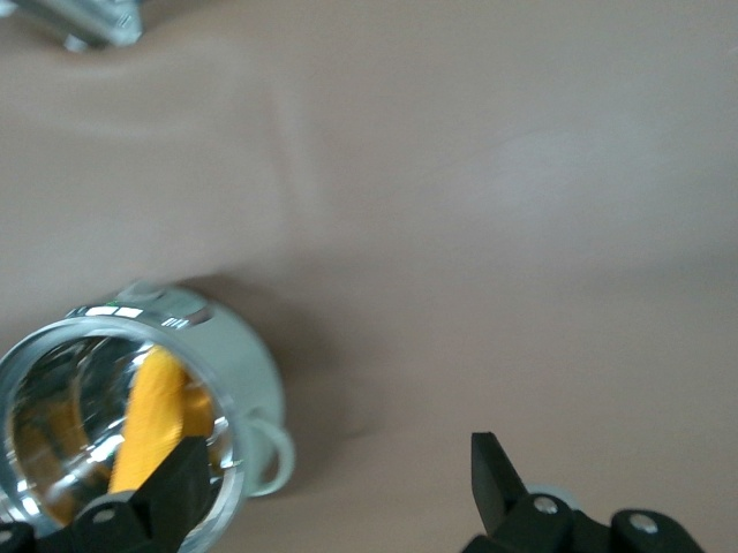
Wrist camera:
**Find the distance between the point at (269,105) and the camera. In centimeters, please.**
approximately 46 centimeters

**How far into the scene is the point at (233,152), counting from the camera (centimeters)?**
approximately 47 centimeters

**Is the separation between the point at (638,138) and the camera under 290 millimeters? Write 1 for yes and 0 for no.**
0

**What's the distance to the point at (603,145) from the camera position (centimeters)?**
approximately 43 centimeters

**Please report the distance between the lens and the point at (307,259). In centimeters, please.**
approximately 48 centimeters

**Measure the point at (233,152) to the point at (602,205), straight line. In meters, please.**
approximately 0.38 meters

